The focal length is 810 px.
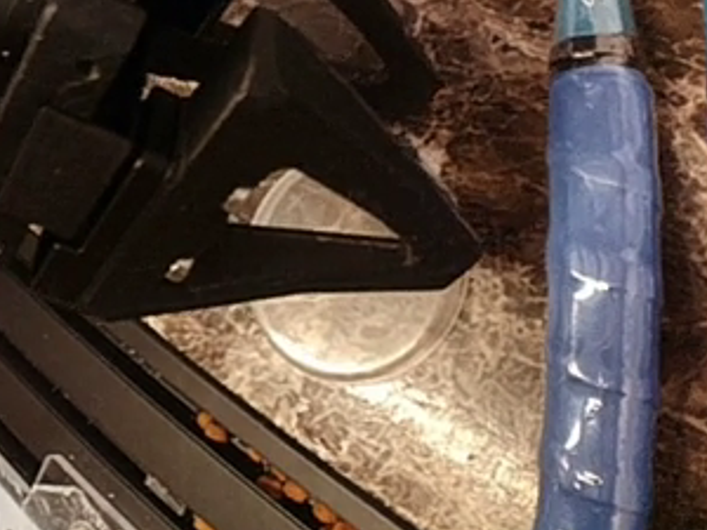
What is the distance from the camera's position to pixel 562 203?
17.5cm

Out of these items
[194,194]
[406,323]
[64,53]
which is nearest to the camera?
[64,53]

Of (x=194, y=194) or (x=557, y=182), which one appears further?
(x=557, y=182)

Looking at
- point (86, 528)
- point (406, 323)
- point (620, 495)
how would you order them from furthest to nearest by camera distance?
point (86, 528)
point (406, 323)
point (620, 495)

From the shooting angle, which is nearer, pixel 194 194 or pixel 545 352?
pixel 194 194

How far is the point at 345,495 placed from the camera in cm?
21.8

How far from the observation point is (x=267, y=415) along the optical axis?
0.754ft

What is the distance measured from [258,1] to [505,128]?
0.092 m

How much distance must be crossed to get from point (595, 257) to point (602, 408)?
32 mm

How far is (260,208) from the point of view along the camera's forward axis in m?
0.236

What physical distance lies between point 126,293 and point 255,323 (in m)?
0.091

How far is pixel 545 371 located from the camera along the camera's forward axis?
0.178 m

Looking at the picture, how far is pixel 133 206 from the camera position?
12.7 cm

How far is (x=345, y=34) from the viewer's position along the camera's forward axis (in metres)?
0.223

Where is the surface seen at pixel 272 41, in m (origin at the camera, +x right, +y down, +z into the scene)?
(-0.012, -0.033, 0.117)

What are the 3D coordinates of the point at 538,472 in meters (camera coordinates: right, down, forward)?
(0.047, 0.052, 0.195)

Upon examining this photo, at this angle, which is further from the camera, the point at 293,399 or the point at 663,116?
the point at 293,399

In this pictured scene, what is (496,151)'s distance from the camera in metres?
0.206

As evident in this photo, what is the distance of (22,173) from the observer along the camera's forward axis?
11.8 cm

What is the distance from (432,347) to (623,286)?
60 millimetres

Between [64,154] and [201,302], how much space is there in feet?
0.165

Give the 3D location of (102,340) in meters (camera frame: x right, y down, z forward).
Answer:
(-0.085, 0.027, 0.265)

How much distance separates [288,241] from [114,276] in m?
0.037
